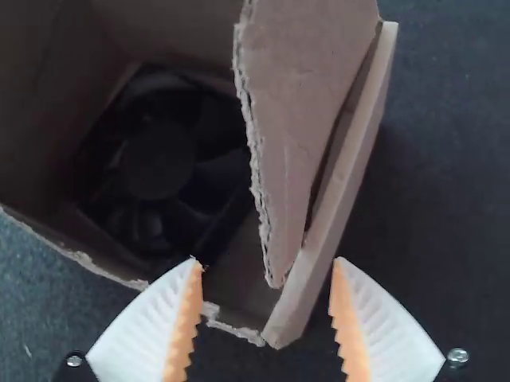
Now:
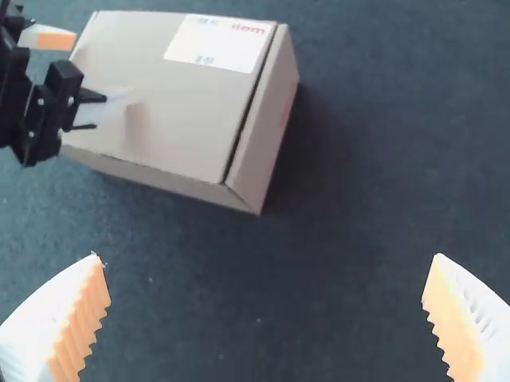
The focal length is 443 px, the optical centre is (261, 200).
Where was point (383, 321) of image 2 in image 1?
out of view
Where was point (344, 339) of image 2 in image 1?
out of view
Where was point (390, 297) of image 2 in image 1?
out of view
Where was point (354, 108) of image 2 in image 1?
[462, 172]
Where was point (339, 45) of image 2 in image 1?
[438, 68]
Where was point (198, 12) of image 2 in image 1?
out of view
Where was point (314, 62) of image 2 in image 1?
[403, 90]
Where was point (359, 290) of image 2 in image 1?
out of view
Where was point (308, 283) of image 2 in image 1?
out of view
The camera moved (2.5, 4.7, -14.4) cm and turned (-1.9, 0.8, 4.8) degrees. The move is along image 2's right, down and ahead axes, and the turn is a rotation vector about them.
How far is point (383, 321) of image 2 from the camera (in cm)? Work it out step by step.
Same point in image 1: out of view, so can't triangulate
Depth by eye ≈ 31.5 cm
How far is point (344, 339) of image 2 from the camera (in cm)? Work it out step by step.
Same point in image 1: out of view, so can't triangulate
Depth by eye ≈ 31.6 cm
